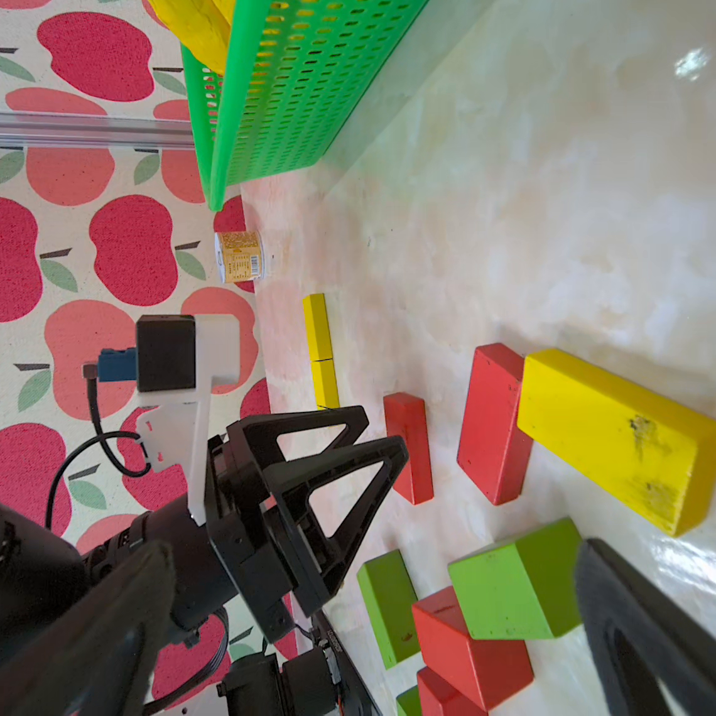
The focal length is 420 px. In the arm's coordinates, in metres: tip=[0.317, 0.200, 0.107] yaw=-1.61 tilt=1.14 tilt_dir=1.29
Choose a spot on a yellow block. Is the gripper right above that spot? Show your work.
Yellow block: pixel (620, 438)
Going straight down, the gripper lands at: (621, 473)
Gap right in the picture ≈ -0.001 m
Gap up in the picture ≈ 0.011 m
Picture right, in the arm's axes = (cos(yaw), sin(yaw)) = (cos(-1.61), sin(-1.61)) = (-0.039, -0.999)
Picture up, in the arm's axes = (-sin(yaw), cos(yaw)) = (0.999, -0.039)
Move = gap right * picture right + gap up * picture up = -0.001 * (-0.039, -0.999) + 0.011 * (0.999, -0.039) = (0.011, 0.001) m
New position = tip + move = (0.317, 0.200) + (0.011, 0.001) = (0.328, 0.201) m
Length of the move = sqrt(0.011^2 + 0.001^2) = 0.011 m
Lined up (within 0.02 m)? 0.011 < 0.02, so yes
